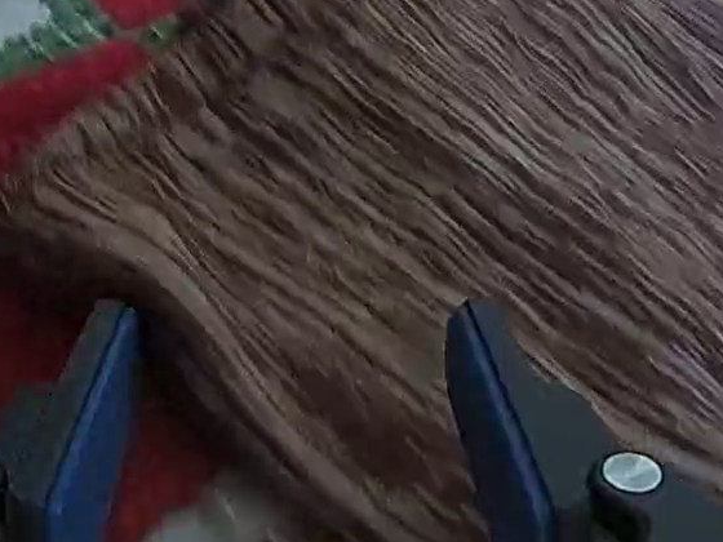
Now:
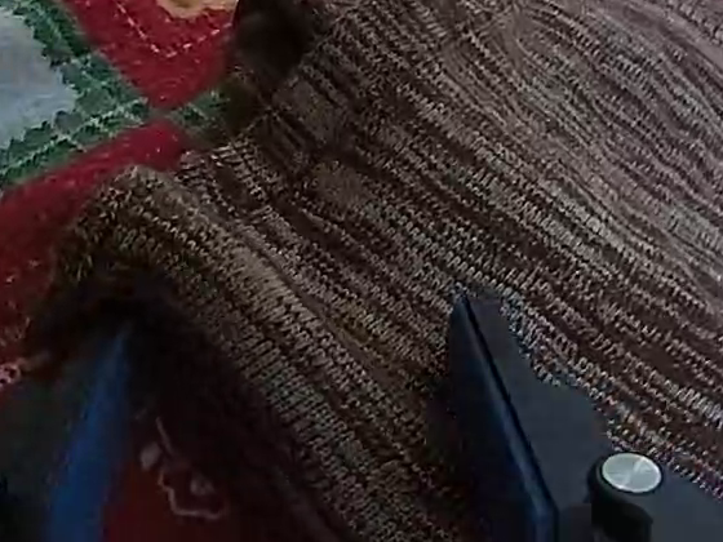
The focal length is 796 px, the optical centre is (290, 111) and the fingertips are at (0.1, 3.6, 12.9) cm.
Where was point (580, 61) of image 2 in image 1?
[508, 3]
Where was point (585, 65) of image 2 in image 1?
[513, 7]
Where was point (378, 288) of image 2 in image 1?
[299, 181]
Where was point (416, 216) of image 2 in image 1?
[337, 122]
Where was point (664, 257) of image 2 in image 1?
[570, 176]
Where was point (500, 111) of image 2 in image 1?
[422, 40]
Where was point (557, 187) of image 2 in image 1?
[468, 107]
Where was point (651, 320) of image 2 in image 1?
[553, 230]
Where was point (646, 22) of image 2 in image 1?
out of view
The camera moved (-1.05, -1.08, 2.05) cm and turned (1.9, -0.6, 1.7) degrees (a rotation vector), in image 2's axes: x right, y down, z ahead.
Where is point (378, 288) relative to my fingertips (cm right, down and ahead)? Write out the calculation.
In image 1: (299, 181)
Lens distortion: small
With the camera's turn undone = (299, 181) rotated by (-1.9, 0.6, -1.7) degrees = (310, 207)
Disparity in y = 207 - 288 = -81 px
Pixels from centre = 207 - 111 = 96 px
Depth = (focal length * move down - pixels from centre * move ahead) / disparity = (796 * (-1.08) - 96 * 2.05) / (-81) = (-859.68 - 196.8) / (-81) = -1056.48 / (-81) = 13.0 cm
Right of the camera = (x - centre x) * depth / focal length = (378 - 290) * 13.0 / 796 = 1.4 cm
Down from the camera = (y - centre y) * depth / focal length = (288 - 111) * 13.0 / 796 = 2.9 cm
From the fingertips = (right, down, depth) - fingertips = (1.4, 2.9, 13.0) - (0.1, 3.6, 12.9) = (1.3, -0.7, 0.1) cm
Between the fingers? yes
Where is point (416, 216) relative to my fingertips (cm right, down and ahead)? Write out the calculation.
In image 1: (337, 122)
Lens distortion: small
With the camera's turn undone = (337, 122) rotated by (-1.9, 0.6, -1.7) degrees = (346, 147)
Disparity in x = 346 - 416 = -70 px
Pixels from centre = 346 - 290 = 56 px
Depth = (focal length * move right - pixels from centre * move ahead) / disparity = (796 * (-1.05) - 56 * 2.05) / (-70) = (-835.8 - 114.8) / (-70) = -950.6 / (-70) = 13.6 cm
Right of the camera = (x - centre x) * depth / focal length = (416 - 290) * 13.6 / 796 = 2.2 cm
Down from the camera = (y - centre y) * depth / focal length = (216 - 111) * 13.6 / 796 = 1.8 cm
From the fingertips = (right, down, depth) - fingertips = (2.2, 1.8, 13.6) - (0.1, 3.6, 12.9) = (2.1, -1.8, 0.7) cm
Between the fingers? maybe
